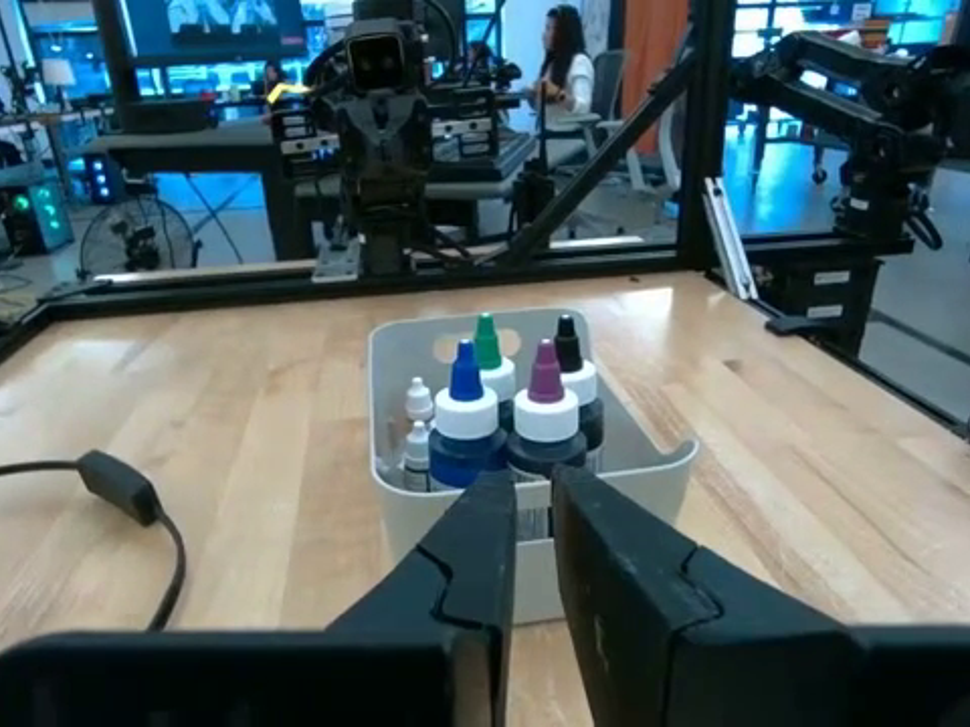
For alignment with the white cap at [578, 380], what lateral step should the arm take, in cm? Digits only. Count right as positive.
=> 4
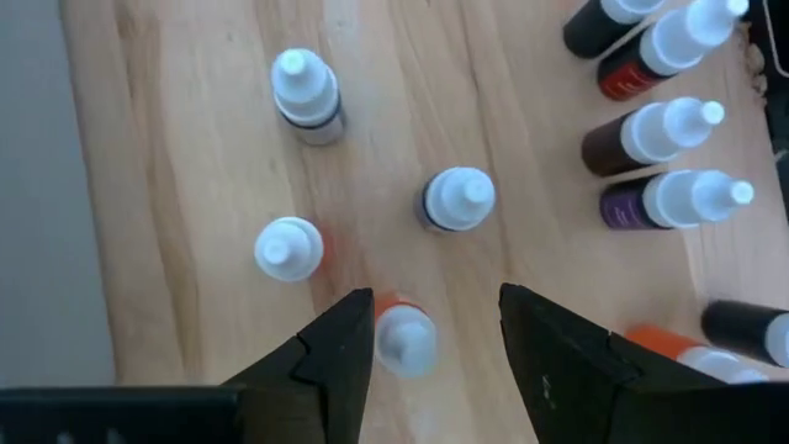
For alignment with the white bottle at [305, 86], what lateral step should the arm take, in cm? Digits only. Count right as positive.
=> -3
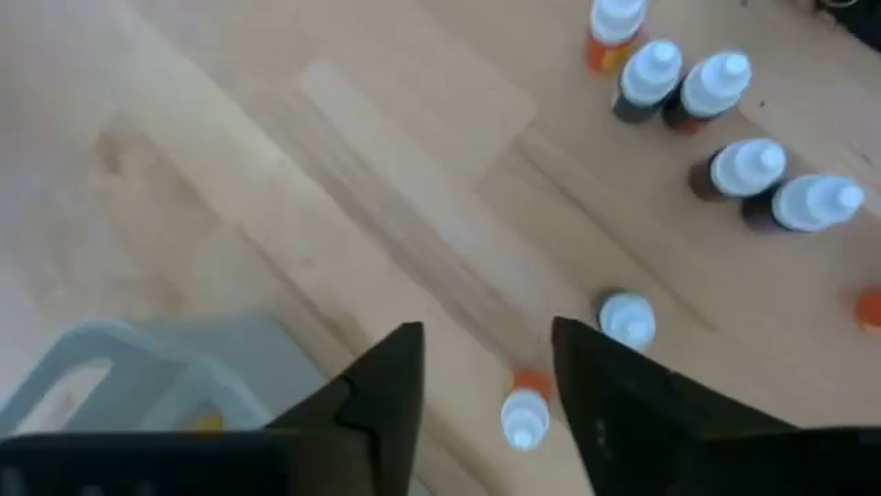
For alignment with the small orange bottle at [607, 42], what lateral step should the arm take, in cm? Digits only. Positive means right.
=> 5
